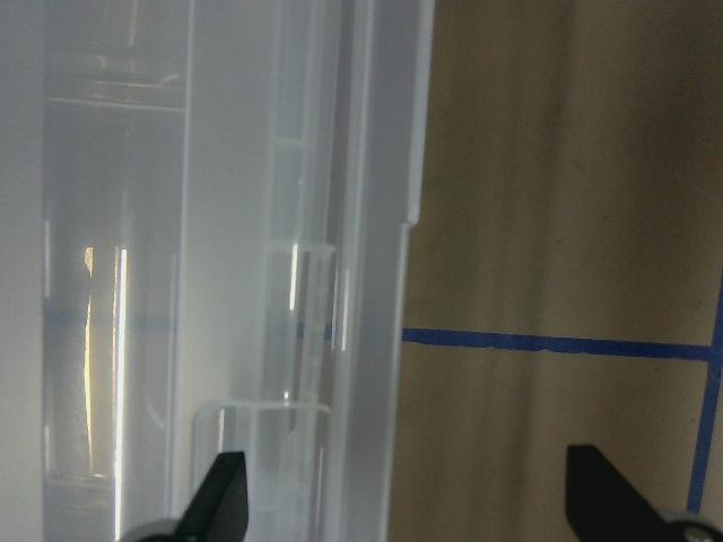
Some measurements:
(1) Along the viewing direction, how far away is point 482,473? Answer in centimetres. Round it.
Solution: Close to 35 centimetres.
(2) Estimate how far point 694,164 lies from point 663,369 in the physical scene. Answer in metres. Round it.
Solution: 0.13 metres
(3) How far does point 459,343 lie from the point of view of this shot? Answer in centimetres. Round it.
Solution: Approximately 34 centimetres.
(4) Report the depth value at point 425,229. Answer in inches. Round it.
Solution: It's about 13 inches away.
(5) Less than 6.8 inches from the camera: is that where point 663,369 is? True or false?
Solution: False
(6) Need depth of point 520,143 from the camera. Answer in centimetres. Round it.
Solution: Looks like 32 centimetres.
